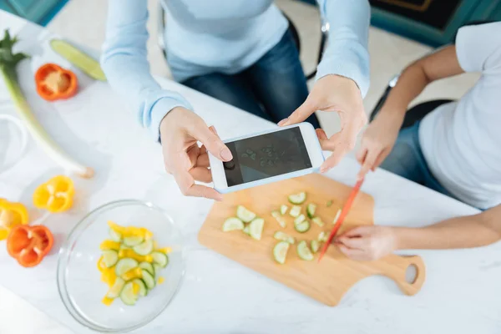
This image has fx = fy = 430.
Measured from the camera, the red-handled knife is 687 millimetres away.
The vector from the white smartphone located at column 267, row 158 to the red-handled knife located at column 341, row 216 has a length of 187 millimetres.
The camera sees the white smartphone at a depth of 579 millimetres.
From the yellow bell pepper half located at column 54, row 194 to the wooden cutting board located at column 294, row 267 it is 398 millimetres.
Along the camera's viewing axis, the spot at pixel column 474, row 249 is 668 millimetres out.
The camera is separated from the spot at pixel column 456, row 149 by 766 millimetres.
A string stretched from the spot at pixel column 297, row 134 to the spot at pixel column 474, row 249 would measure 342 millimetres.
